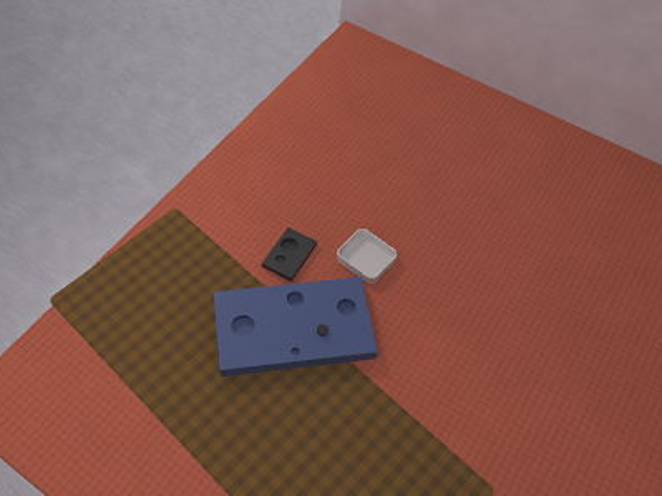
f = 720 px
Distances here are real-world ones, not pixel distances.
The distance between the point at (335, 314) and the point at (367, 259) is 108 mm.
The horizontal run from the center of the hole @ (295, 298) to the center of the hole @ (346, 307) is 67 mm.
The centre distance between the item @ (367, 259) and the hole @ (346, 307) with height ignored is 93 mm.
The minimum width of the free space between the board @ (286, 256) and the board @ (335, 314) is 14 mm.
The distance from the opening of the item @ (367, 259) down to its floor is 12 mm.
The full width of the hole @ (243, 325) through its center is 30 mm.
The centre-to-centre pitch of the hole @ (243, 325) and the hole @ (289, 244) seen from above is 142 mm.
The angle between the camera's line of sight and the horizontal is 56°.
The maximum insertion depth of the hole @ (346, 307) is 9 mm.
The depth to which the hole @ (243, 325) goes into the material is 9 mm.
